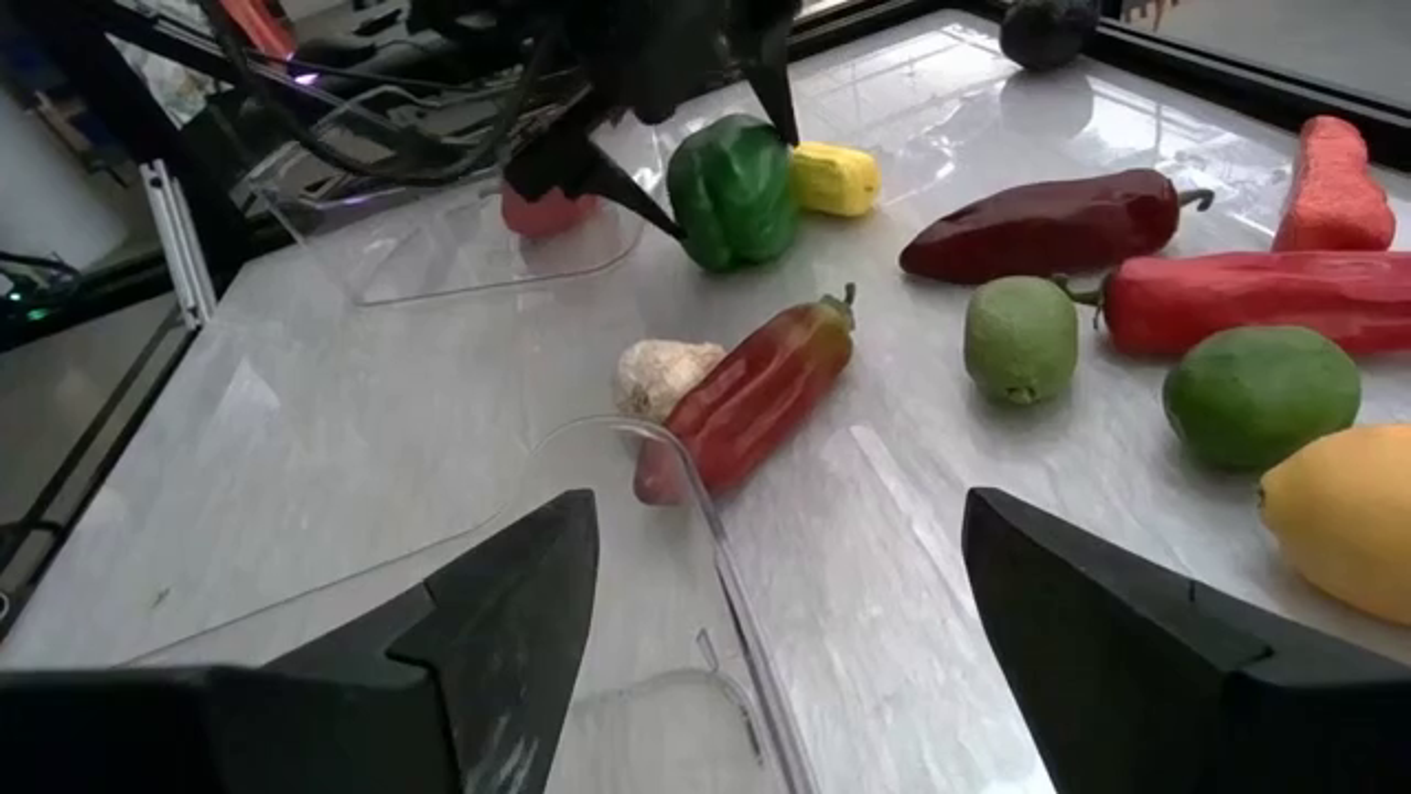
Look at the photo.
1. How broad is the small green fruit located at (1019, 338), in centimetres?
4.2 cm wide.
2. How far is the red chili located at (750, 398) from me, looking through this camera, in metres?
0.297 m or so.
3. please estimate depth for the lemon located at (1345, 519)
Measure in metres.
Somewhere near 0.192 m.
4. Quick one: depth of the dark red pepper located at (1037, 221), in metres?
Somewhere near 0.338 m.
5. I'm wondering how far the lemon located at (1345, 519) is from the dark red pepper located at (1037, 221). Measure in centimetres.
Straight line: 18.9 cm.
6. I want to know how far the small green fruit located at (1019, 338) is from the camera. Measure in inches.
Estimated at 10.9 in.
